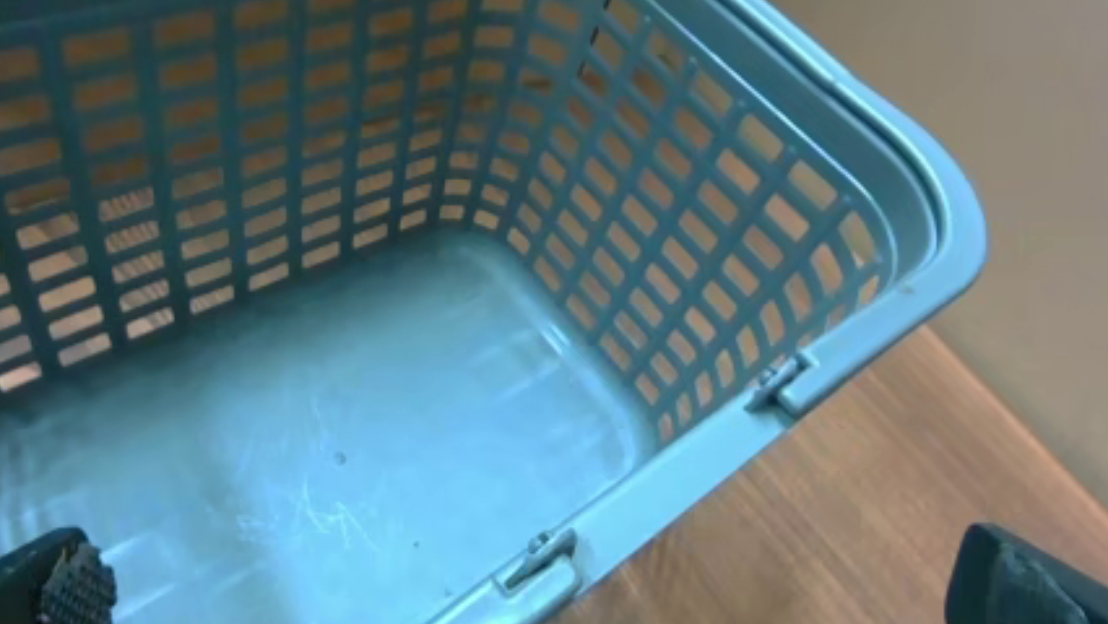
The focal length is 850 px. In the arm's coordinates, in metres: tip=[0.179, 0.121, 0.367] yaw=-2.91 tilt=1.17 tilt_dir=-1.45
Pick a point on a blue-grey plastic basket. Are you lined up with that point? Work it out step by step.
Blue-grey plastic basket: at (305, 243)
Where the gripper would land if it went straight down: below the image
Offset right in the image ≈ -0.060 m
Offset up in the image ≈ 0.308 m
Image right, in the arm's axes = (cos(yaw), sin(yaw)) = (cos(-2.91), sin(-2.91)) = (-0.973, -0.230)
Image up, in the arm's axes = (-sin(yaw), cos(yaw)) = (0.230, -0.973)
Move = offset right × image right + offset up × image up = -0.060 × (-0.973, -0.230) + 0.308 × (0.230, -0.973) = (0.129, -0.286) m
Target = tip + move = (0.179, 0.121) + (0.129, -0.286) = (0.308, -0.165) m
Distance to move = √(0.129² + (-0.286)²) = 0.314 m
Lined up (within 0.02 m)? 0.314 ≥ 0.02, so no
